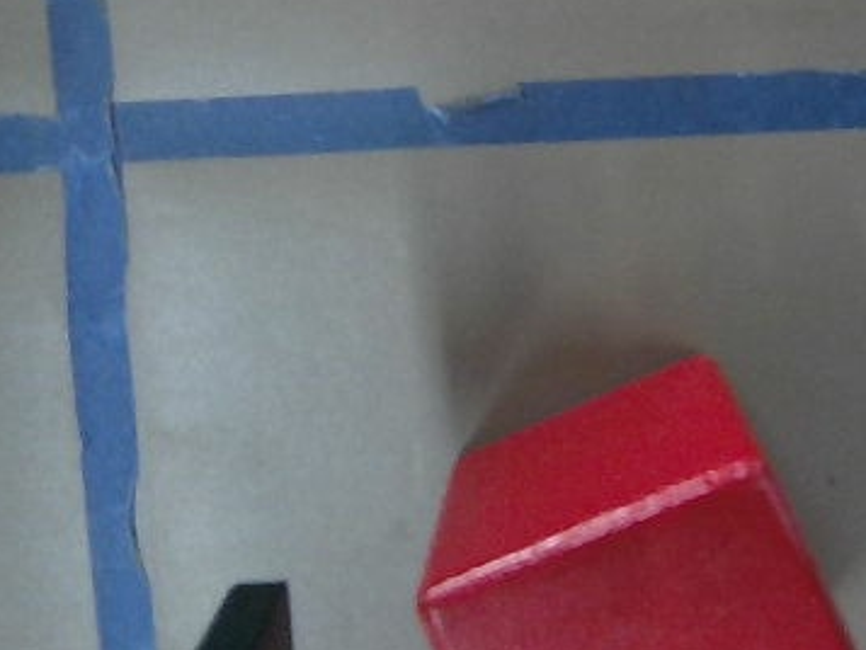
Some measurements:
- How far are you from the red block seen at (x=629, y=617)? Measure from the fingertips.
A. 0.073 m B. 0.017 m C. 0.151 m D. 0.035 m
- B. 0.017 m
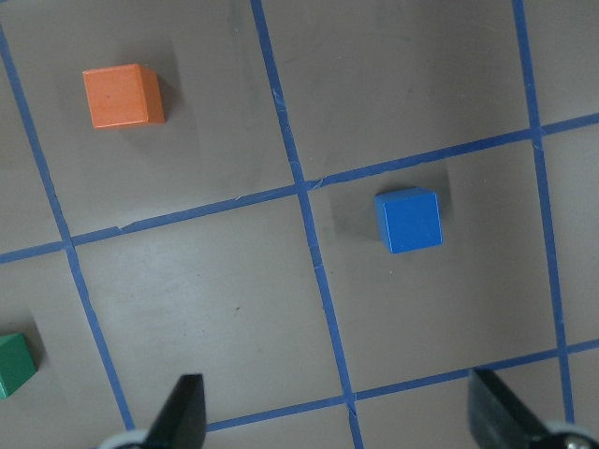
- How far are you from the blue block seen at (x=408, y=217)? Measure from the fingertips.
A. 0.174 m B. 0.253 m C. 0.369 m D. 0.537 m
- B. 0.253 m
